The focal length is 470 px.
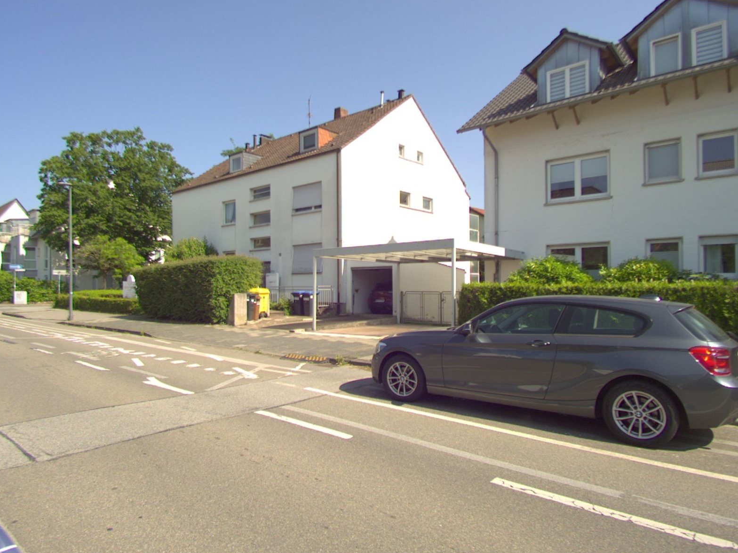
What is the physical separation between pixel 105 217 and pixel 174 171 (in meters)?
8.45

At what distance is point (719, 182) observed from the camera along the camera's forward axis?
13.1m

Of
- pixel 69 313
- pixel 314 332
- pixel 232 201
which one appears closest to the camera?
pixel 314 332

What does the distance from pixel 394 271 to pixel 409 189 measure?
7.65 metres

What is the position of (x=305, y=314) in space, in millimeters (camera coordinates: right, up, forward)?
(-2542, -1454, 18603)

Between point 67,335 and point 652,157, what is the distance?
55.7ft

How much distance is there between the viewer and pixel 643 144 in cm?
1427

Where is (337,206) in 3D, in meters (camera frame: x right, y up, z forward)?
(-1.52, 3.15, 21.73)

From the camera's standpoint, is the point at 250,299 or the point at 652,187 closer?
the point at 652,187

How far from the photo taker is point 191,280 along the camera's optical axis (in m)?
17.5

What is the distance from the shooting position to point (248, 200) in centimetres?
2592

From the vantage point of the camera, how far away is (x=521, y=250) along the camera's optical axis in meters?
16.4

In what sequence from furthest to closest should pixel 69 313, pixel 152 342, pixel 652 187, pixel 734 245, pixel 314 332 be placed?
pixel 69 313 > pixel 734 245 > pixel 652 187 > pixel 314 332 > pixel 152 342

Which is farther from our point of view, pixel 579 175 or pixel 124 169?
pixel 124 169

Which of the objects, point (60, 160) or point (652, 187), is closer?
point (652, 187)

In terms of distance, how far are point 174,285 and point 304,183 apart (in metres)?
8.26

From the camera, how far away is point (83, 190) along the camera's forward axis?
36.3m

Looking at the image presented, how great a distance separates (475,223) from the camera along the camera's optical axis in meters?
32.8

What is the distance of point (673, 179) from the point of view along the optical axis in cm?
1376

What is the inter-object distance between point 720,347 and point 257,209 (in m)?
24.2

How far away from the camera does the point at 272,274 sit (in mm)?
23888

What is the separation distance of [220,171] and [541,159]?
62.9 ft

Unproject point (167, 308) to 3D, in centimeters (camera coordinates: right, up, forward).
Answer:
(-866, -135, 1963)
